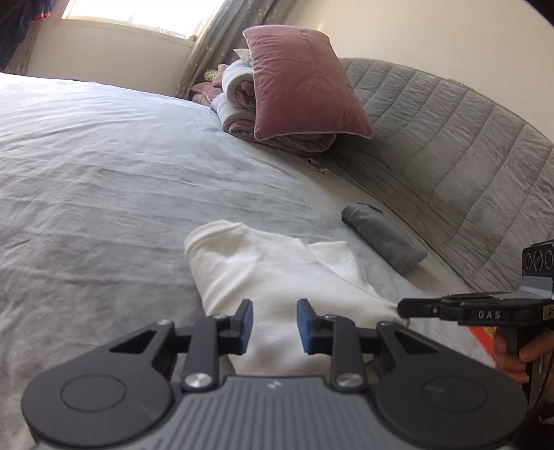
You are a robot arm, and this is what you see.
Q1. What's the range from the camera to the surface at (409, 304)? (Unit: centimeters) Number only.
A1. 21

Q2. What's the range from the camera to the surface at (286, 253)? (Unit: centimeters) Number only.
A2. 24

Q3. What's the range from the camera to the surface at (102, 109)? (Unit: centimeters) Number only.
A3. 58

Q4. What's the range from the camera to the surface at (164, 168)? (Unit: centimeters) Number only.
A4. 42

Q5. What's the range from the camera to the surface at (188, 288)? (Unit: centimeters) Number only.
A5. 23

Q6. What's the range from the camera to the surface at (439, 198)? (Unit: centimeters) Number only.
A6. 73

